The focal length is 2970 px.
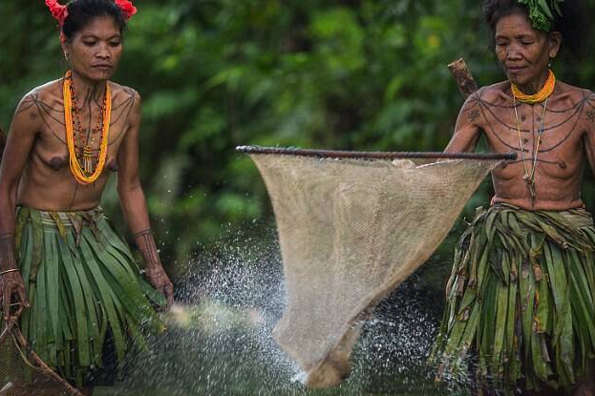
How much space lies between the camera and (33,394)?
11.7m

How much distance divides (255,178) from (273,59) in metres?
3.00

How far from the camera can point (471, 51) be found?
21.7 m

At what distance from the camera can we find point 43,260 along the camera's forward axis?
38.7 ft

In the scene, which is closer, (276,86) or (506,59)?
(506,59)

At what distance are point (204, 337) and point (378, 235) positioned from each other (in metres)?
6.93

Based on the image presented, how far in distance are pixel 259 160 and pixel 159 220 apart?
63.3 ft

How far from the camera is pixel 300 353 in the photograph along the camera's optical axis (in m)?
11.5

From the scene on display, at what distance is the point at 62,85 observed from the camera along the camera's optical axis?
11.9 meters

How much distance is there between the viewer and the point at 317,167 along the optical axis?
11.4 m

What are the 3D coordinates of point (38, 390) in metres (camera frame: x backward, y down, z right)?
(-11.70, 0.76, -1.02)

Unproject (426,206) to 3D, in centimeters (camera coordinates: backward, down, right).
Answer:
(-1140, 3, 50)

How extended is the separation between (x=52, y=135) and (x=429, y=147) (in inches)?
419

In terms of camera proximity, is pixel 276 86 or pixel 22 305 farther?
pixel 276 86

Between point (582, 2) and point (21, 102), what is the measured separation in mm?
2262

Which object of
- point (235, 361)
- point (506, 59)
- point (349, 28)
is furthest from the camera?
point (349, 28)

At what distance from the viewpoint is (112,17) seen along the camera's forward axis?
38.9ft

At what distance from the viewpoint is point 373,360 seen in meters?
17.6

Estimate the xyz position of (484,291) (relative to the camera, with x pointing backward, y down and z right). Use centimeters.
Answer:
(-1128, 36, 71)

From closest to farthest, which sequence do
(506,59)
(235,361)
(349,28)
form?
(506,59)
(235,361)
(349,28)

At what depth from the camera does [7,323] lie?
11421 millimetres

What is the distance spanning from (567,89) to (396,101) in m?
13.4

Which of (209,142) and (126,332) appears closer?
(126,332)
